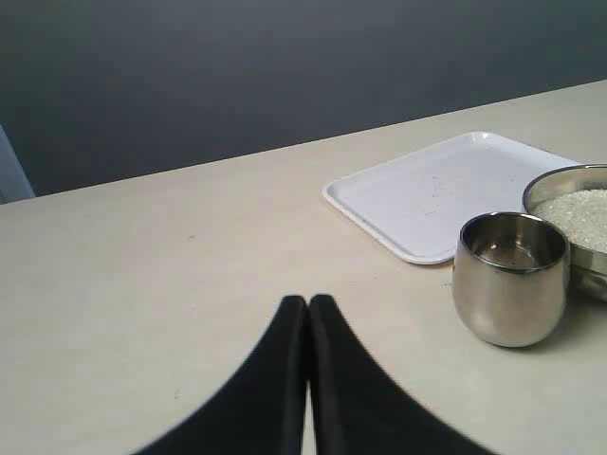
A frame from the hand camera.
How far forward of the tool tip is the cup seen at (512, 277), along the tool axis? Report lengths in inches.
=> 6.8 in
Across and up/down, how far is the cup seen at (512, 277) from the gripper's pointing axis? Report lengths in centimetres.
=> 13.7 cm right, 8.0 cm down
